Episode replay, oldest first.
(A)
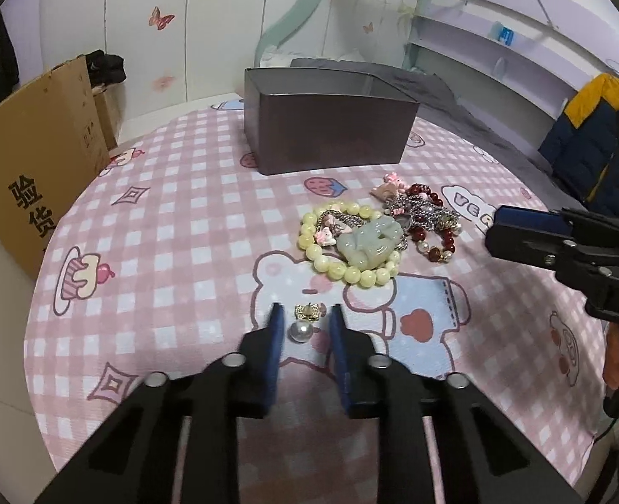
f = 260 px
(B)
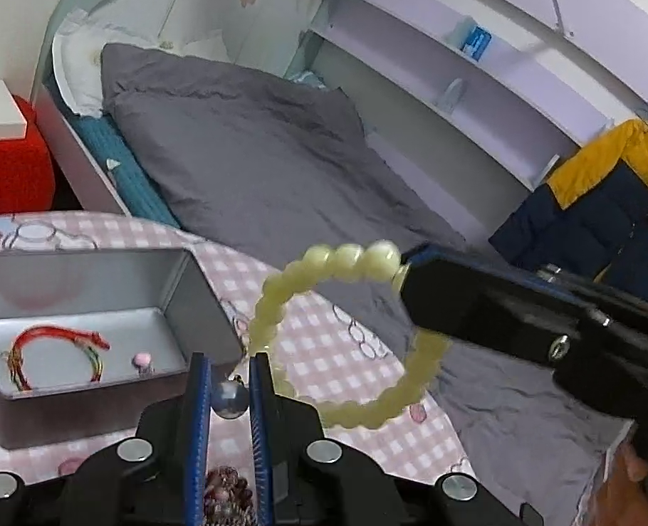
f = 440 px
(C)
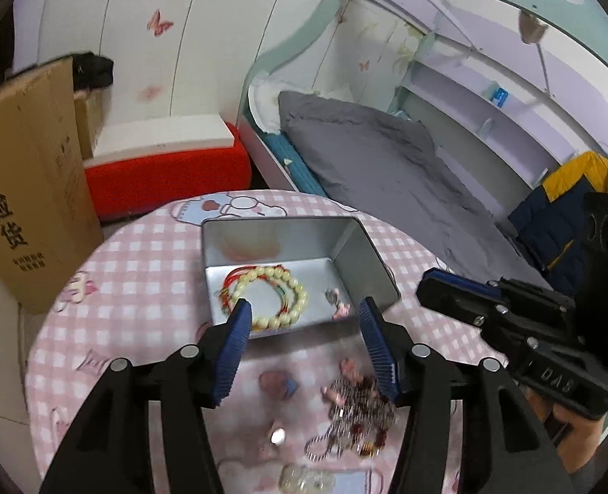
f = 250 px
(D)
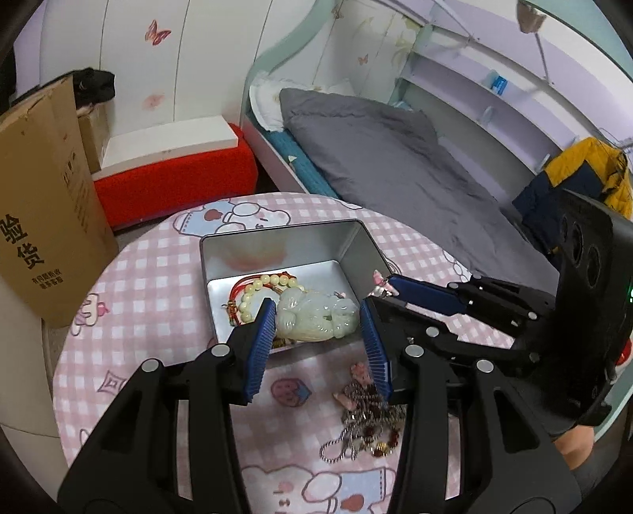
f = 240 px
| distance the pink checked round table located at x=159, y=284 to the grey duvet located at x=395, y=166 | 93 cm |
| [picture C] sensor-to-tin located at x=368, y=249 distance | 22 cm |
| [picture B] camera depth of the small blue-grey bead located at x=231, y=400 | 12 cm |
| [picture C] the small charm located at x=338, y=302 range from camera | 25 cm |
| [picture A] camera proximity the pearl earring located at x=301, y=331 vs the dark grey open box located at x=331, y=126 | the pearl earring |
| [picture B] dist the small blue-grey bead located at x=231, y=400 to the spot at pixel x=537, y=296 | 9 cm |
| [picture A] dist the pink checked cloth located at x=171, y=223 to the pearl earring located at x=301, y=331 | 11 cm |
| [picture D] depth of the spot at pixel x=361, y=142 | 96 cm |
